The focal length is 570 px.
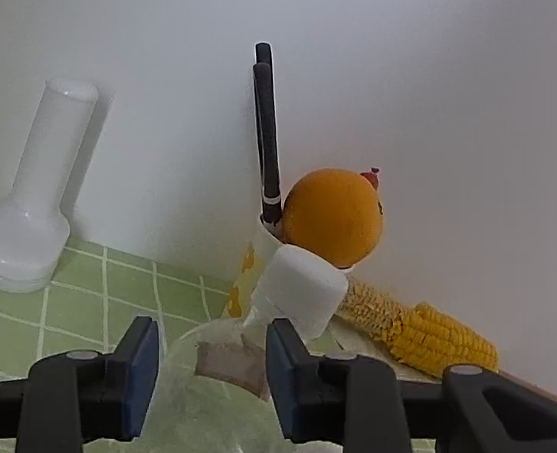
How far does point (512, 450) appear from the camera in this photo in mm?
71

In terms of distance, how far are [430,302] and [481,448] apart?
46.4 cm

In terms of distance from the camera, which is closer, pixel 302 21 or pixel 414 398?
pixel 414 398

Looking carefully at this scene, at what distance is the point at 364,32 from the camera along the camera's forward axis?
38.6cm

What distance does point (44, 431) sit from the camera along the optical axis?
74 mm

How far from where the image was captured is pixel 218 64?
1.206 feet

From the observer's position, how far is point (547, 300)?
0.582 meters

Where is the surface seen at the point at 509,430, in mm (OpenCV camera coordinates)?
(38, 33, 84)

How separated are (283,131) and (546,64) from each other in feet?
0.804

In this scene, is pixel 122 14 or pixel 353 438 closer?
pixel 353 438

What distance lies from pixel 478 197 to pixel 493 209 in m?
0.026

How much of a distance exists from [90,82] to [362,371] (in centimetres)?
30.6

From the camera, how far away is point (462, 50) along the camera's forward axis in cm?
41.4

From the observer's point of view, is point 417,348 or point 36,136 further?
point 417,348

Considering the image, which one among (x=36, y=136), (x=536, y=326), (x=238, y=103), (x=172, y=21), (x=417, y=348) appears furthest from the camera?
(x=536, y=326)

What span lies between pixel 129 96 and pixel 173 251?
12.4 centimetres

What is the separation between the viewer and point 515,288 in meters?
0.552

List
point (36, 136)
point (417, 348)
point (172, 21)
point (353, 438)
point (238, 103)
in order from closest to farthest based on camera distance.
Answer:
point (353, 438), point (36, 136), point (172, 21), point (238, 103), point (417, 348)

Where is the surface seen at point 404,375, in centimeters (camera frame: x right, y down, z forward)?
(10.5, 12.1, 45.2)

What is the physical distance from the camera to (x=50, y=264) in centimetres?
32.2

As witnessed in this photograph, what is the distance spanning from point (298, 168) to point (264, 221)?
0.072 metres

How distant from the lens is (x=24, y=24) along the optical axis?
318 mm

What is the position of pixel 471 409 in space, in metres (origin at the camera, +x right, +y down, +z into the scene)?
(0.031, 0.029, 0.084)
